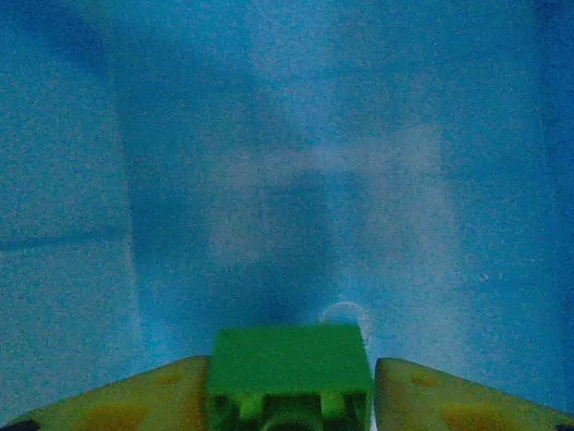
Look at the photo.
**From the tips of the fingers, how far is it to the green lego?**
The green lego is 1.4 cm away.

